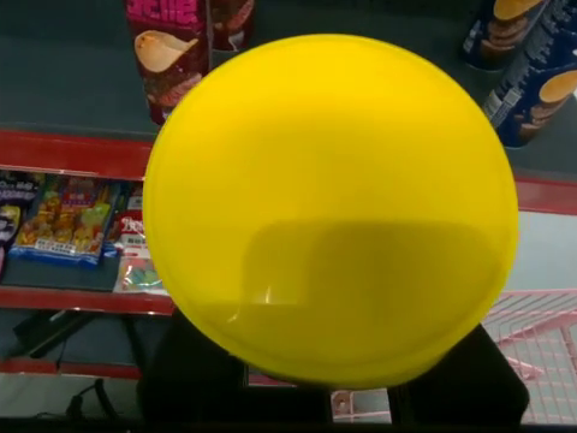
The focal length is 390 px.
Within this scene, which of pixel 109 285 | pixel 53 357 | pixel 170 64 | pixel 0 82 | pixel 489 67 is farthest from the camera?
pixel 53 357

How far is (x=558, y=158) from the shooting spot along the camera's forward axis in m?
0.449

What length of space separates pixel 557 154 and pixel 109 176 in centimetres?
48.9

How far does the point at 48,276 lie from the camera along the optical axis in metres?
0.730

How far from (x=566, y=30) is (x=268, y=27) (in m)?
0.340

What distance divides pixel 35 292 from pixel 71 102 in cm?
47.1

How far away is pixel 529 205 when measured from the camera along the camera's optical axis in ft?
1.497

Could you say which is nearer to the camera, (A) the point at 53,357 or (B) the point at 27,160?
(B) the point at 27,160

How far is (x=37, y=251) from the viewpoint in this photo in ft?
2.384

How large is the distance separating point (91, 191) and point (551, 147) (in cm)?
77.7

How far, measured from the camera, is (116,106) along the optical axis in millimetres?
416

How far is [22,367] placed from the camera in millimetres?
1016

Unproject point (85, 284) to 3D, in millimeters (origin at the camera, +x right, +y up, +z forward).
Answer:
(-377, -128, 729)

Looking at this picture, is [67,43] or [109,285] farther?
[109,285]

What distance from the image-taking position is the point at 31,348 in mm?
1005

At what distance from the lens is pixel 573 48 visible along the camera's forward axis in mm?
359

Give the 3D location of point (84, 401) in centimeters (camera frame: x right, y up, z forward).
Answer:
(-54.7, -49.8, 104.8)

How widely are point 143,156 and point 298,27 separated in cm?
29.7

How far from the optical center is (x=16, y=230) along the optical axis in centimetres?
75.8

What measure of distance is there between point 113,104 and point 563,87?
450 millimetres

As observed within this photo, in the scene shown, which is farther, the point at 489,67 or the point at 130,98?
the point at 489,67

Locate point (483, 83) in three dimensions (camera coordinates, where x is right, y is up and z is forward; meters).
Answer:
(0.252, 0.171, 0.519)

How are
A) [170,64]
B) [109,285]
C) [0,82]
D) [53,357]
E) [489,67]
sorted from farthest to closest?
[53,357], [109,285], [489,67], [0,82], [170,64]
